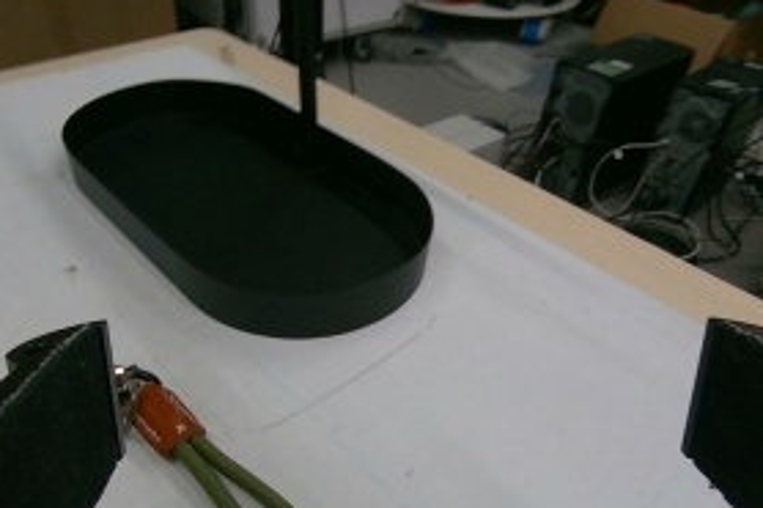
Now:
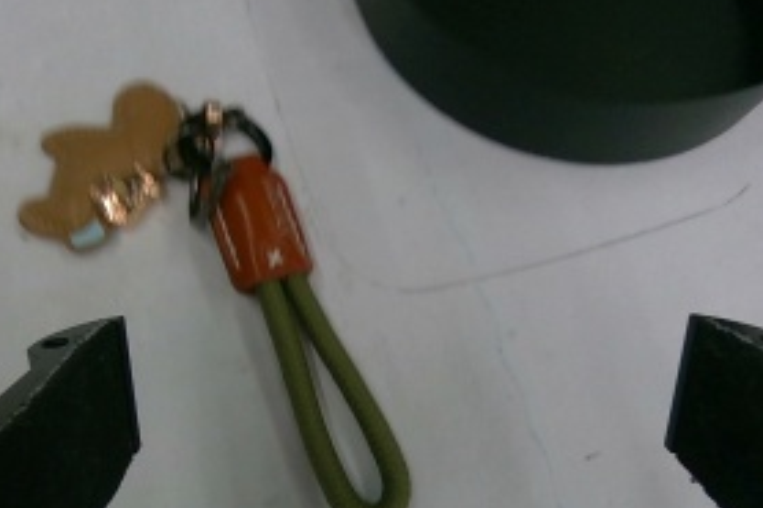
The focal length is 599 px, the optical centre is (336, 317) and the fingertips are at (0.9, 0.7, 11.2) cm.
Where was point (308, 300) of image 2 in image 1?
[208, 445]
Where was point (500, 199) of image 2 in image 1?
[305, 364]
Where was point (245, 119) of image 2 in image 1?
[138, 370]
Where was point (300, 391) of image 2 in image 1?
[219, 493]
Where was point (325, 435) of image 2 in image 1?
out of view
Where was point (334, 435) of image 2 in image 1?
out of view
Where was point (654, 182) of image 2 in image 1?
[386, 329]
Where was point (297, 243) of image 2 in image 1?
[191, 419]
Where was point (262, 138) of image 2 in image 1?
[151, 377]
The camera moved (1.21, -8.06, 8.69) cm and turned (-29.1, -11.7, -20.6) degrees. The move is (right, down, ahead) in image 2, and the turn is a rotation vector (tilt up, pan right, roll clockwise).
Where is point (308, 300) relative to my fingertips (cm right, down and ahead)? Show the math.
Match in image 1: (208, 445)
Lens distortion: small
With the camera's turn undone = (208, 445) rotated by (29.1, 11.7, 20.6) degrees = (349, 107)
Shift in y = 107 − 300 = -193 px
Pixels from centre = 107 − 317 = -210 px
Depth = (focal length × move down − pixels from centre × move ahead) / shift = (599 × (-8.06) − (-210) × 8.69) / (-193) = (-4827.94 − (-1824.9)) / (-193) = -3003.04 / (-193) = 15.6 cm
Right of the camera = (x − centre x) × depth / focal length = (308 − 336) × 15.6 / 599 = -0.7 cm
Down from the camera = (y − centre y) × depth / focal length = (300 − 317) × 15.6 / 599 = -0.4 cm
From the fingertips = (right, down, depth) − fingertips = (-0.7, -0.4, 15.6) − (0.9, 0.7, 11.2) = (-1.6, -1.1, 4.4) cm
Would closing now pinch that exact spot? no
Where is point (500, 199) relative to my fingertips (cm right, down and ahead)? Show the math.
Match in image 1: (305, 364)
Lens distortion: small
With the camera's turn undone = (305, 364) rotated by (29.1, 11.7, 20.6) degrees = (474, 56)
Shift in y = 56 − 199 = -143 px
Pixels from centre = 56 − 317 = -261 px
Depth = (focal length × move down − pixels from centre × move ahead) / shift = (599 × (-8.06) − (-261) × 8.69) / (-143) = (-4827.94 − (-2268.09)) / (-143) = -2559.85 / (-143) = 17.9 cm
Right of the camera = (x − centre x) × depth / focal length = (500 − 336) × 17.9 / 599 = 4.9 cm
Down from the camera = (y − centre y) × depth / focal length = (199 − 317) × 17.9 / 599 = -3.5 cm
From the fingertips = (right, down, depth) − fingertips = (4.9, -3.5, 17.9) − (0.9, 0.7, 11.2) = (4.0, -4.2, 6.7) cm
Would closing now pinch that exact spot? no
